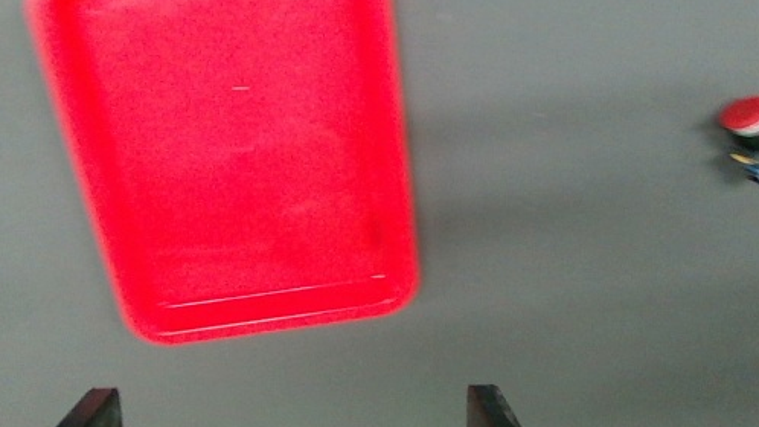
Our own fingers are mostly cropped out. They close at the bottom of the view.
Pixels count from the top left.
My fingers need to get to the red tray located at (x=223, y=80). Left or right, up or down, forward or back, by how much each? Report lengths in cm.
Left 8.1 centimetres, up 13.3 centimetres and forward 33.1 centimetres.
